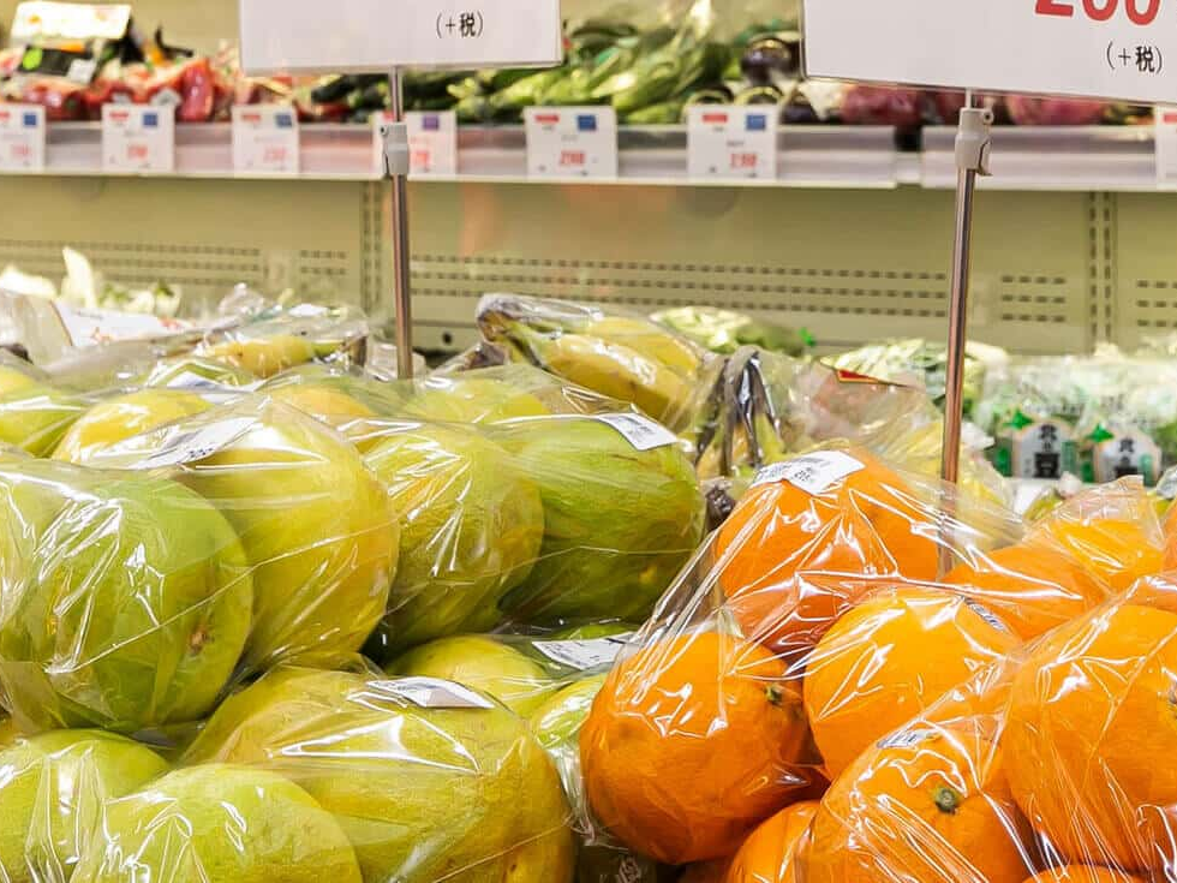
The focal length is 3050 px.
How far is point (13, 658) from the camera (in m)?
0.877
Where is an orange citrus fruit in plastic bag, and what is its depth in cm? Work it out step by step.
Position in the image: (693, 747)
Edge pixels: (599, 819), (787, 676)
Size in pixels = sqrt((787 - 599)^2 + (819 - 676)^2) = 236 px
Physical size ≈ 6.6 cm
Depth = focal length * physical size / size in pixels = 3050 * 6.6 / 236 = 85.3 cm
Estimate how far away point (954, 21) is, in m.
1.032
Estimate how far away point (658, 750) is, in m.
0.844
